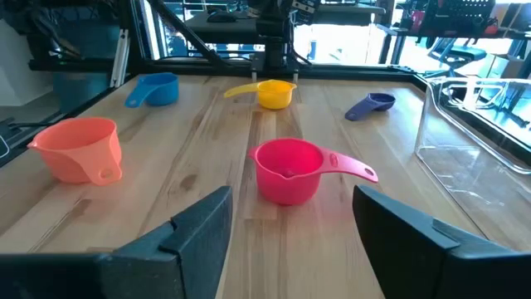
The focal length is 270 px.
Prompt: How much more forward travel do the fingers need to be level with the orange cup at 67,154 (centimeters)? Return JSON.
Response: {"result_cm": 17.2}

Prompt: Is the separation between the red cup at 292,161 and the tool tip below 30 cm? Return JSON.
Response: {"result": true}

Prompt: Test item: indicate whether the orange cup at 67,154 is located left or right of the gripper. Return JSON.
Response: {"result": "left"}

